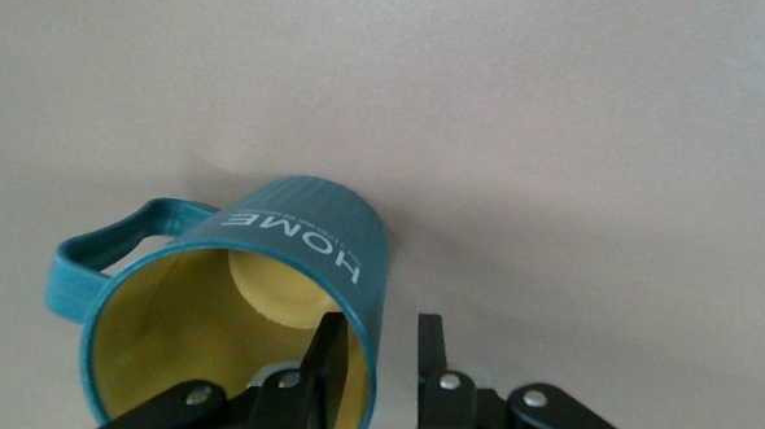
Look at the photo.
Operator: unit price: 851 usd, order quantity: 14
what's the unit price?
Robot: 851 usd
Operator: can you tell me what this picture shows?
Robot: a blue-green mug with a yellow inside and the word home on it lies on its side on a plain pale surface, with one black gripper finger in its opening and the other beside it.
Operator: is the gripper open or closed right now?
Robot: it's open
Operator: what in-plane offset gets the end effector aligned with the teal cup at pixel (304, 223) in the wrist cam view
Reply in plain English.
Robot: Approximately 26 millimetres left and 40 millimetres up.
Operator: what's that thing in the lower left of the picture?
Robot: a teal mug with a yellow inside
